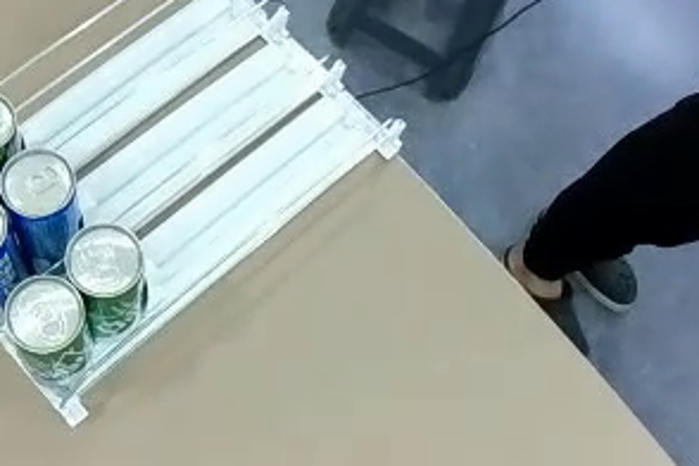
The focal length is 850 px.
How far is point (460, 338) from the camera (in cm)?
70.8
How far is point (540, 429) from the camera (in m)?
0.692
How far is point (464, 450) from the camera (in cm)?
68.0
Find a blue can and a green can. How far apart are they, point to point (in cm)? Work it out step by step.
Blue can: pixel (39, 196), depth ≈ 56.0 cm
Green can: pixel (103, 262), depth ≈ 55.1 cm
Difference across the image ≈ 6.4 cm
Depth difference = 56.0 − 55.1 = 0.9 cm
Distance = √(difference across the image² + depth difference²) = √(6.4² + 0.9²) = 6.5 cm
